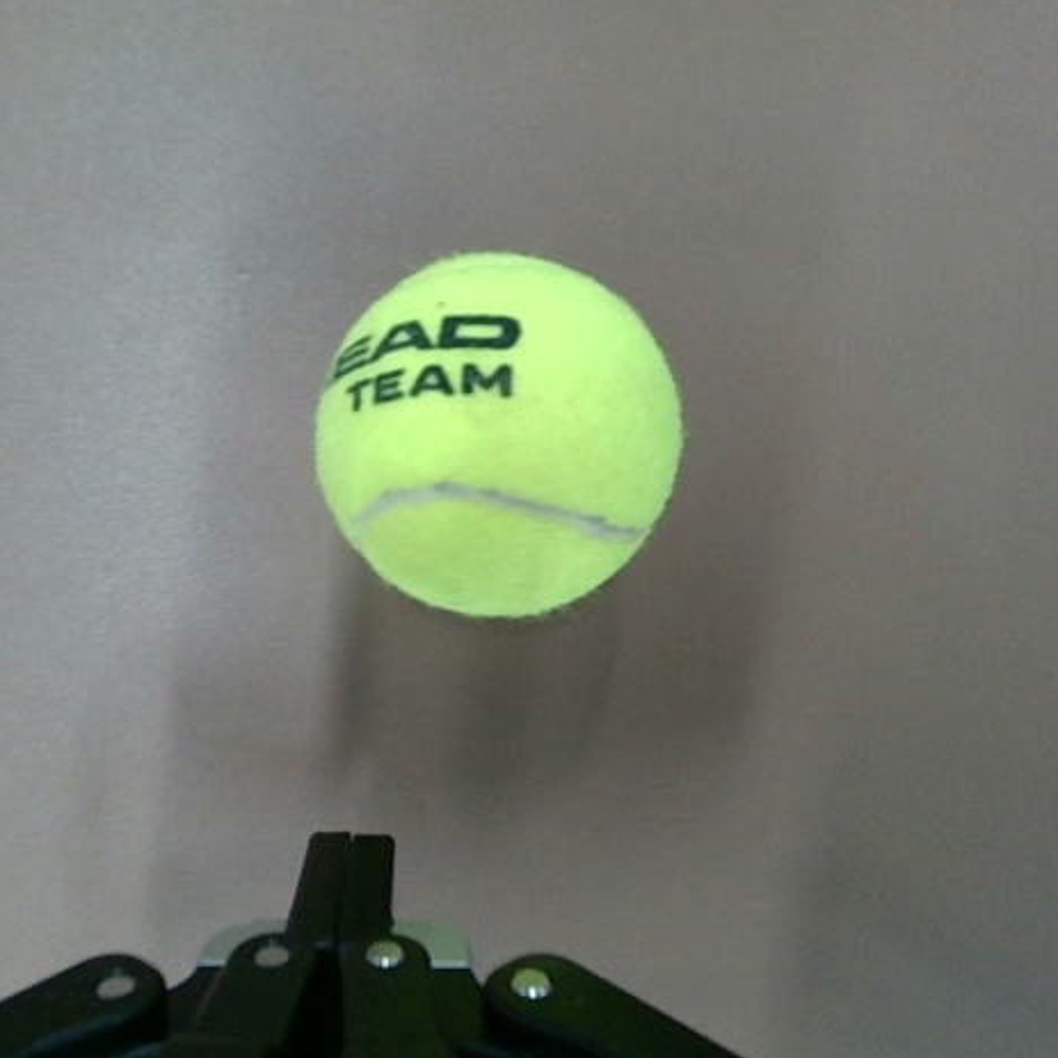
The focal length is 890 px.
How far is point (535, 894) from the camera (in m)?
0.205
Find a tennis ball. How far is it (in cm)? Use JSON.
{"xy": [501, 412], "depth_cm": 13.5}
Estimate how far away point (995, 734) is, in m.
0.209
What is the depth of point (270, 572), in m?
0.194
